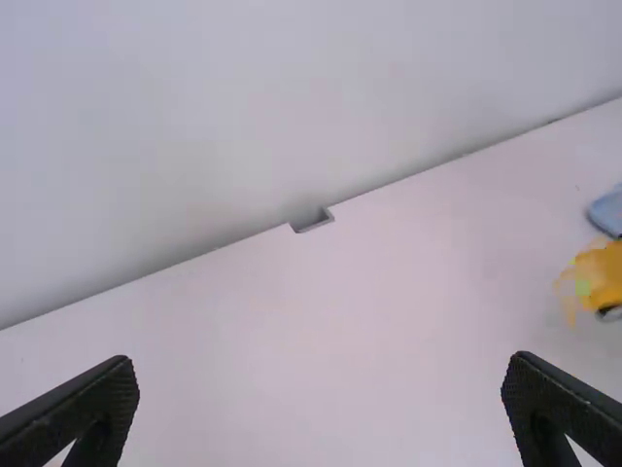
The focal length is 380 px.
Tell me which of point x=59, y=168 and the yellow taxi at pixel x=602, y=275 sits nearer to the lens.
the yellow taxi at pixel x=602, y=275
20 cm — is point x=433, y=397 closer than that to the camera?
no
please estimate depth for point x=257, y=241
55.6 cm
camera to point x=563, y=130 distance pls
73.1 cm
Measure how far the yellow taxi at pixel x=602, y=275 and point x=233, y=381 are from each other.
36.8 cm
